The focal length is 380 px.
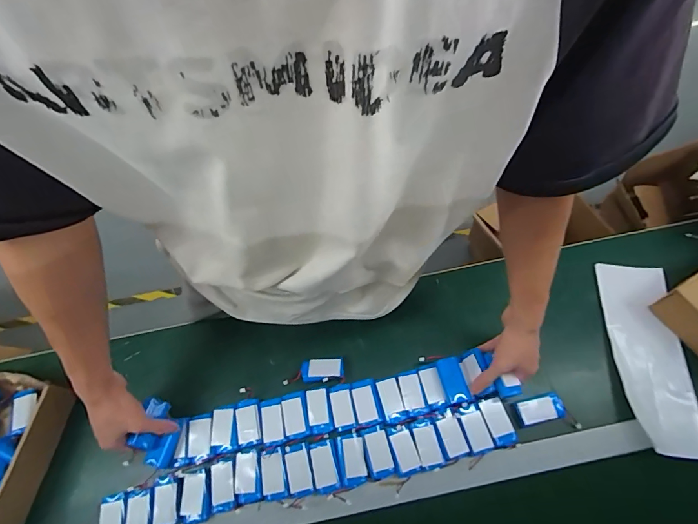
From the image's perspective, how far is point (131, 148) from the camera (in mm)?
250

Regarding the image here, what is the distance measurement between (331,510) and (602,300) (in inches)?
21.36

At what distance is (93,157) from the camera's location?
27.8 centimetres

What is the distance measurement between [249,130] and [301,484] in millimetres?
499

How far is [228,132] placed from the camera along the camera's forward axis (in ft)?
0.765

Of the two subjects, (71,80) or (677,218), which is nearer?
(71,80)

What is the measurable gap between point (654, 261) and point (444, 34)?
2.268 ft

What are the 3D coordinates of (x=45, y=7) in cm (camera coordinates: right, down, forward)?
(-13.3, -11.1, 16.8)

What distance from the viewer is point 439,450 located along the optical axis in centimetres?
54.9

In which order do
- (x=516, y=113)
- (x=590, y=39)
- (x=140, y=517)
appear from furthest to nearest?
1. (x=140, y=517)
2. (x=516, y=113)
3. (x=590, y=39)

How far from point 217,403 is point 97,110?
50.0 centimetres

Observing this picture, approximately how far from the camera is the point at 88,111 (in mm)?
219

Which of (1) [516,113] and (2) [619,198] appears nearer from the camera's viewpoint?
(1) [516,113]

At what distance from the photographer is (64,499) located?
0.571 metres

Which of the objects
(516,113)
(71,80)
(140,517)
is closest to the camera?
(71,80)

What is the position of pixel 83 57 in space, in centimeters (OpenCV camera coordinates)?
(-13.1, -10.0, 18.9)

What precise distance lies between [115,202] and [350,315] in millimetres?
329

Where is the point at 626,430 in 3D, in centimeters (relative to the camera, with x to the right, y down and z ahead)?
(39.2, 23.9, 54.4)

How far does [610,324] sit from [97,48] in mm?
727

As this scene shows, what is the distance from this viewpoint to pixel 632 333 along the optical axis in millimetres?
623

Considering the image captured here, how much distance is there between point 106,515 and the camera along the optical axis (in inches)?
21.30

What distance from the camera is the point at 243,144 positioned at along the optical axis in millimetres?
243
